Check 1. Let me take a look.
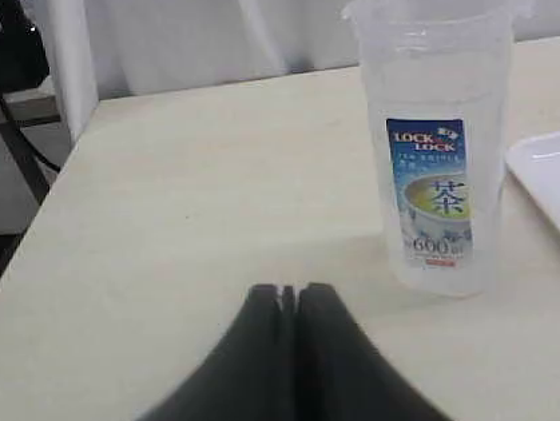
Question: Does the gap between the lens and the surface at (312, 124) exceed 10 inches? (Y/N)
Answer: Y

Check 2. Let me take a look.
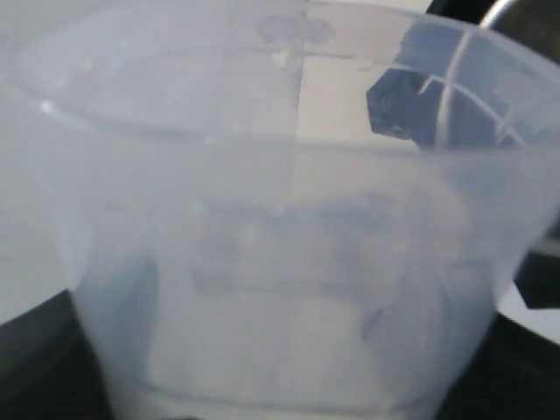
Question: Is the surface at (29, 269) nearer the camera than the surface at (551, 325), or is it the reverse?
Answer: the surface at (551, 325)

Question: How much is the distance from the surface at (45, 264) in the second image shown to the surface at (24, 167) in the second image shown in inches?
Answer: 3.9 inches

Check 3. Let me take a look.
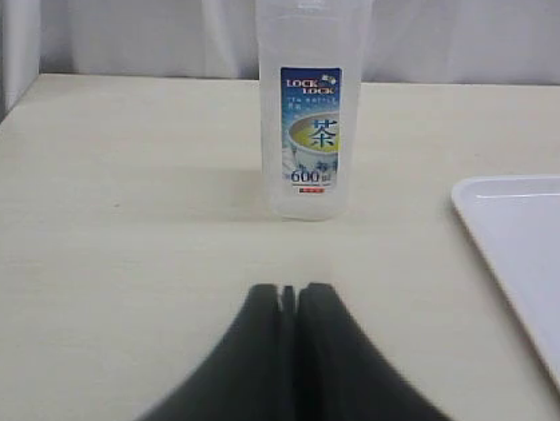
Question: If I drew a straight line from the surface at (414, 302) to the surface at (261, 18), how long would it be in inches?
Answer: 7.8 inches

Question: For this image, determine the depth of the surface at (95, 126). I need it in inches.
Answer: 23.1 inches

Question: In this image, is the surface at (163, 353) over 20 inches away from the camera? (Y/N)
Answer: N

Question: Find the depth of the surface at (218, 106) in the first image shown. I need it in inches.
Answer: 25.2 inches

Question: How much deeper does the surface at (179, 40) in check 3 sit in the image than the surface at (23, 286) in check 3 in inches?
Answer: 9.5 inches

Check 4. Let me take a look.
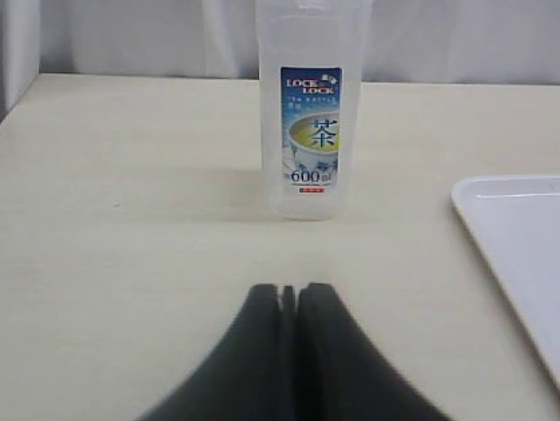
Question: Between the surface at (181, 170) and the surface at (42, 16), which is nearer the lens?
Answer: the surface at (181, 170)

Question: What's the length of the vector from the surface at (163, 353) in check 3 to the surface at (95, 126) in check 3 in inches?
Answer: 11.2 inches

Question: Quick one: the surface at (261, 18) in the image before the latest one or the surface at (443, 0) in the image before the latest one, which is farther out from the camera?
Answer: the surface at (443, 0) in the image before the latest one

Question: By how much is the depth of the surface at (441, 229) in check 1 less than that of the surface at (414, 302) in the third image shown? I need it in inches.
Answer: 2.1 inches

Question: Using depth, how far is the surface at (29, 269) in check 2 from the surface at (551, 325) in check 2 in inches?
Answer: 15.3 inches

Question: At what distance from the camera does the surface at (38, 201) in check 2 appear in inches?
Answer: 16.1 inches

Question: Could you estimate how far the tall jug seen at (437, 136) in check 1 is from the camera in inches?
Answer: 12.4 inches

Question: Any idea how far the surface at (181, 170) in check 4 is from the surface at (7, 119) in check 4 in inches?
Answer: 7.2 inches

